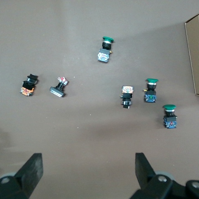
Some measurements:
Prompt: From where this photo was taken, how far away is the spot at (x=81, y=136), in inches? Number only.
Response: 23.1

Prompt: Looking at this photo, what's the depth of the green-capped buttons at (x=150, y=90), in inches? Number only.
Response: 21.2

Prompt: Estimate how far from the lens the spot at (x=25, y=31) is. Use inches. Number only.
Response: 21.6

Prompt: dist the spot at (x=82, y=33) to the green-capped buttons at (x=150, y=90), in inches? Number only.
Response: 11.7

Prompt: What is the depth value of the spot at (x=197, y=83), in inches? Number only.
Response: 20.5

Prompt: Can you measure the spot at (x=29, y=130) to the spot at (x=25, y=31), in inches? Number only.
Response: 14.0

Prompt: At what distance from the camera does the spot at (x=29, y=130) appear, in inches? Number only.
Response: 23.5

